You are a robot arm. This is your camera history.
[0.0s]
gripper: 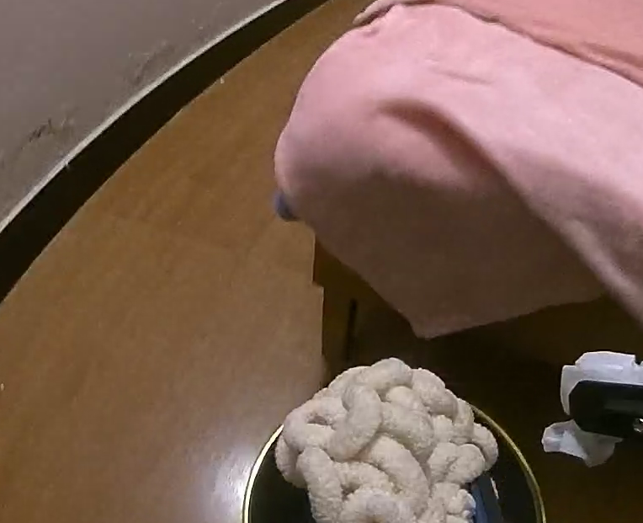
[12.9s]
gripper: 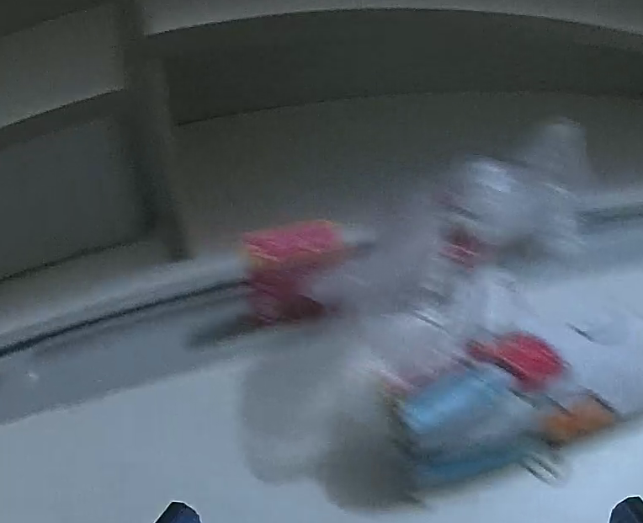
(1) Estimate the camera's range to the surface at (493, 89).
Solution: 418 mm or so.
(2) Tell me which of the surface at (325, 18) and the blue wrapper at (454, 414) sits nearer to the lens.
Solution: the blue wrapper at (454, 414)
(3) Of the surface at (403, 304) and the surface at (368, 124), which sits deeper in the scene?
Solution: Looks like the surface at (368, 124).
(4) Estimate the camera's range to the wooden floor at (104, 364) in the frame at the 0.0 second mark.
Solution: Its depth is about 702 mm.
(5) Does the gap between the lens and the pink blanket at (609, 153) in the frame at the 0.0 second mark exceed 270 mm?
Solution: yes
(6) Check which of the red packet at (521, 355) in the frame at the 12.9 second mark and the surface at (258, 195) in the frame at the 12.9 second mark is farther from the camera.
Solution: The surface at (258, 195) in the frame at the 12.9 second mark is deeper.
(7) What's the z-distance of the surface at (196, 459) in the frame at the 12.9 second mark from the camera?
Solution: That's 194 mm.
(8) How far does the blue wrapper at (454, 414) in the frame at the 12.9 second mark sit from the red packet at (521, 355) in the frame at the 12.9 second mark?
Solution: I get 42 mm.
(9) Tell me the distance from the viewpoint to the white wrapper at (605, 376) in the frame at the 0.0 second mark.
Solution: Depth: 158 mm.
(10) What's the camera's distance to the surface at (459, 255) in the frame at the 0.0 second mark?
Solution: Around 387 mm.
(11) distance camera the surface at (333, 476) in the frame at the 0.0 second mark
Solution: Roughly 90 mm.
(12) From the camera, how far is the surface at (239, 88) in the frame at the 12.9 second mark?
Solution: Around 361 mm.
